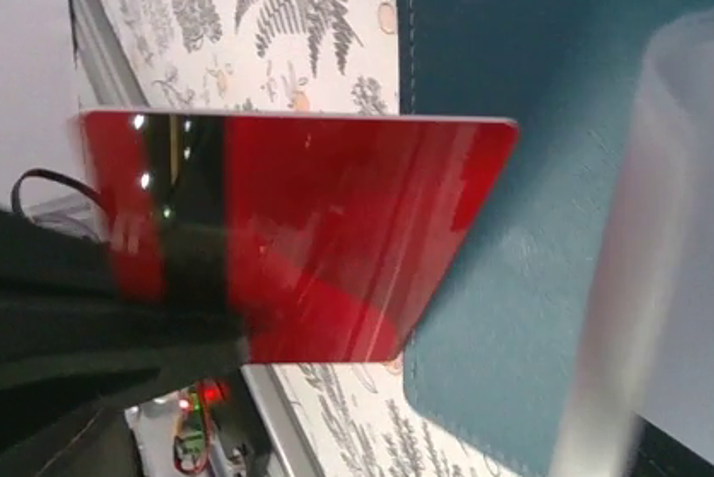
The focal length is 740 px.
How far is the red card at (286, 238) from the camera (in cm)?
11.4
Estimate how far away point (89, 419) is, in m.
0.085
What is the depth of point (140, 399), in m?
0.140
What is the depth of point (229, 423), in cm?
40.0
